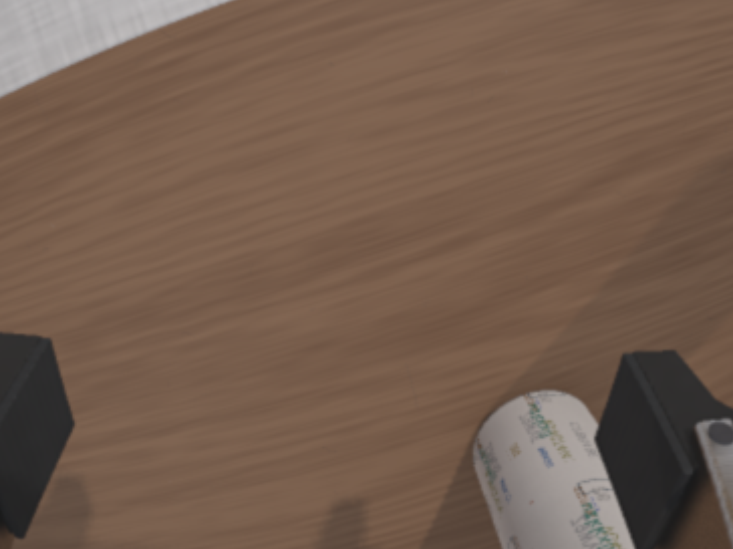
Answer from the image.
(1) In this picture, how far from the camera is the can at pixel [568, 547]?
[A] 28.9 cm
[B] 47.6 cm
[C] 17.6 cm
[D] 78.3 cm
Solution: C
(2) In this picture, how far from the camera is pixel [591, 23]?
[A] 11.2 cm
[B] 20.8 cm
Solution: B
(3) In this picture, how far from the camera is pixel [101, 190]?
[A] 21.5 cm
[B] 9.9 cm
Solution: A
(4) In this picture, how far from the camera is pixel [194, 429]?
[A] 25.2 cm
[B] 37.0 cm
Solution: A
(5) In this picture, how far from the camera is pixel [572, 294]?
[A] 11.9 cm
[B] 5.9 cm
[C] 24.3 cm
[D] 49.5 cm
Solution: C
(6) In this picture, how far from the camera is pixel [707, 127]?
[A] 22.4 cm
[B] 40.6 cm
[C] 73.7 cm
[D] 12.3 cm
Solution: A
